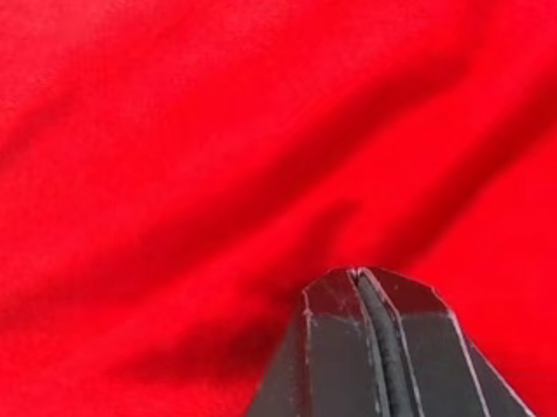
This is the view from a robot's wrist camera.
Work out whether pixel 481,14 or pixel 388,362 is the more distant one. pixel 481,14
So how far away from us is pixel 411,102 in this picture? Use m. No need to be exact. 0.10 metres
How far from the camera would you say pixel 528,292 is? Use m. No need to be exact. 0.09 metres
